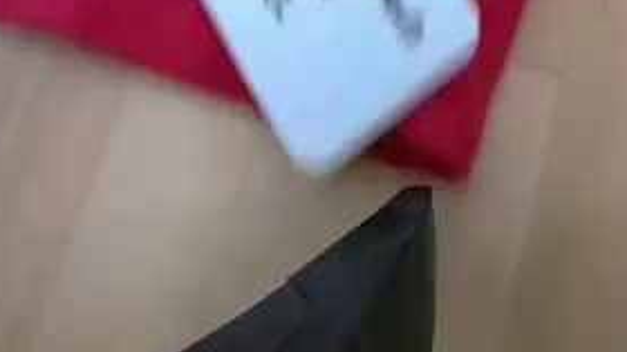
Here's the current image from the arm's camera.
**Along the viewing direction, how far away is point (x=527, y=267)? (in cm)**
12.9 cm.

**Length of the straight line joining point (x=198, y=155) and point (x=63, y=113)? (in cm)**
2.3 cm.

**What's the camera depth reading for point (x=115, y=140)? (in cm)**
13.1 cm.

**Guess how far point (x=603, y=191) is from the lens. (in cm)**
13.0 cm.

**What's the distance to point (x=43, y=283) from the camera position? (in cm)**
12.9 cm.

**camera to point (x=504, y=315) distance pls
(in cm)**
12.9 cm.

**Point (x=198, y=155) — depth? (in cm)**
13.1 cm.

